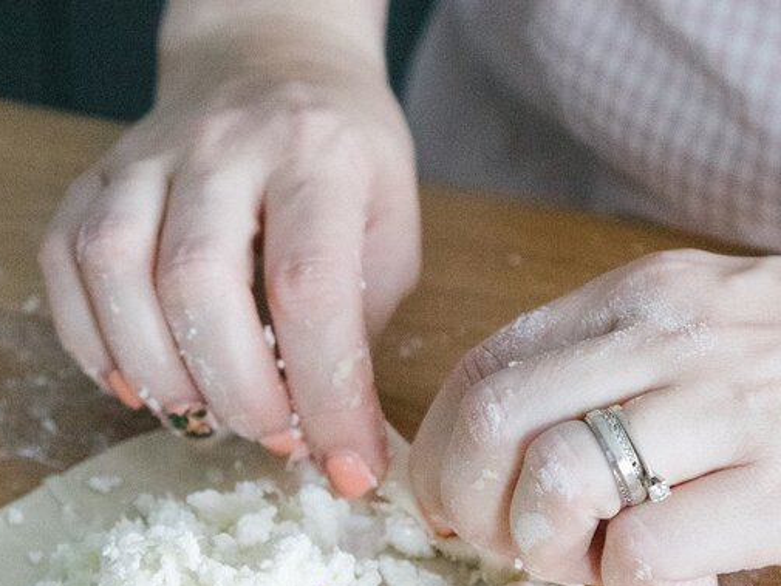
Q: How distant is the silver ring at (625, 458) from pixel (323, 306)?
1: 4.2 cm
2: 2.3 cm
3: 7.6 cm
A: 3
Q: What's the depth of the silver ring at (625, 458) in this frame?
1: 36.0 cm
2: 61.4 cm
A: 1
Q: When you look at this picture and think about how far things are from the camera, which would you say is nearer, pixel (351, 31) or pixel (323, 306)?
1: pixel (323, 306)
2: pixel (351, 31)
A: 1
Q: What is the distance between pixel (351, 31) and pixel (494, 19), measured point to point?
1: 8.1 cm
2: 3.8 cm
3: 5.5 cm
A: 3
